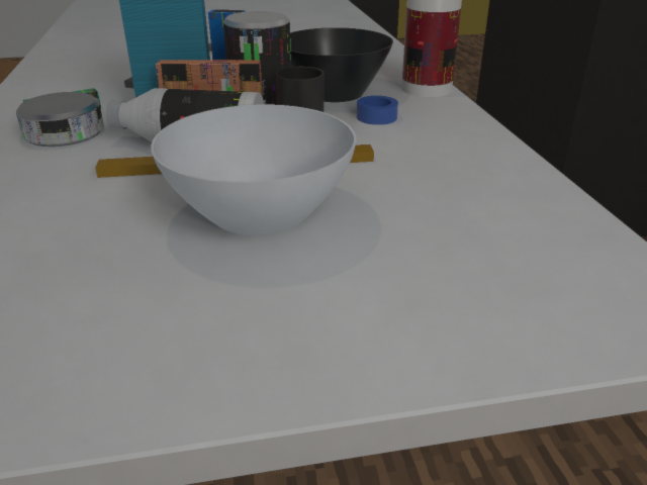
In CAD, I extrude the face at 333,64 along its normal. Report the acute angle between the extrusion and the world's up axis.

67 deg

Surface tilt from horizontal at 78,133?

90 deg

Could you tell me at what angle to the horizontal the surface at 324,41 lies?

64 deg

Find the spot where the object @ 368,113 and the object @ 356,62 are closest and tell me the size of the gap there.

27 millimetres

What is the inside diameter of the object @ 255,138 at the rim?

158 millimetres

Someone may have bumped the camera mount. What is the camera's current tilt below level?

32 deg

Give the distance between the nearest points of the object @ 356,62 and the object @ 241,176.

176 millimetres

